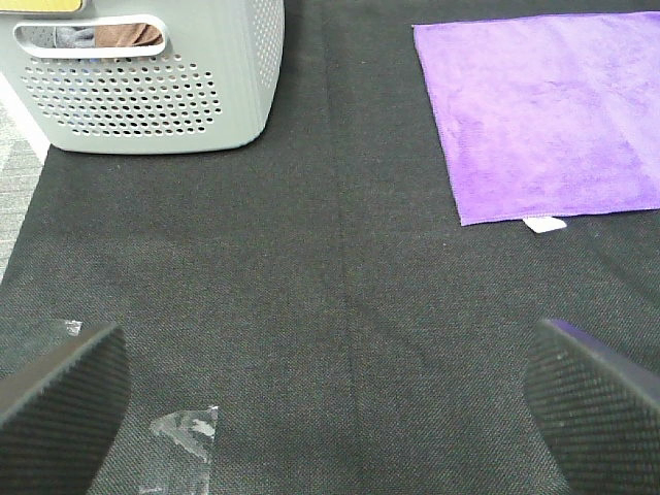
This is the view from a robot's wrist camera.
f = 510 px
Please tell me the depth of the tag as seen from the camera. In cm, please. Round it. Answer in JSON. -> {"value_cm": 36}
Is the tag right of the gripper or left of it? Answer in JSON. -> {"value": "right"}
